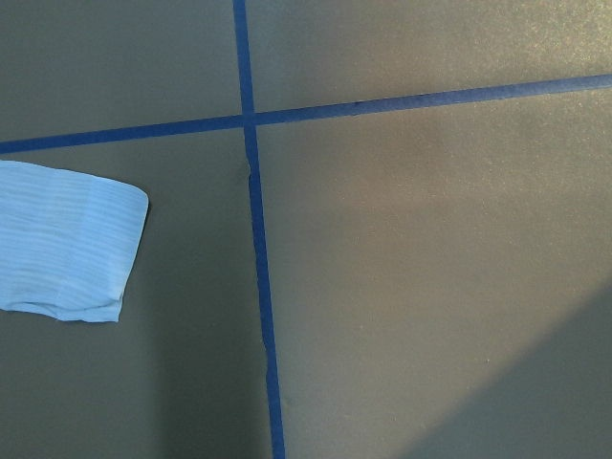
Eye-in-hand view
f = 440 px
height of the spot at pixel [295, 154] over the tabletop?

Its height is 0.000 metres.

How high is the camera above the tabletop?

It's 0.356 metres up.

